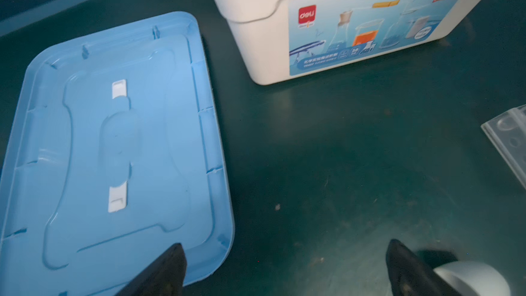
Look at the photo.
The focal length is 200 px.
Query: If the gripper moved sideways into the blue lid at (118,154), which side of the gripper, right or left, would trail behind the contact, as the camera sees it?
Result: right
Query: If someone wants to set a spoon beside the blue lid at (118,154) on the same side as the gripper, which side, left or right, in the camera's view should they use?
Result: right
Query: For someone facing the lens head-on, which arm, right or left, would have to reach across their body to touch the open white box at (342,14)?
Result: right
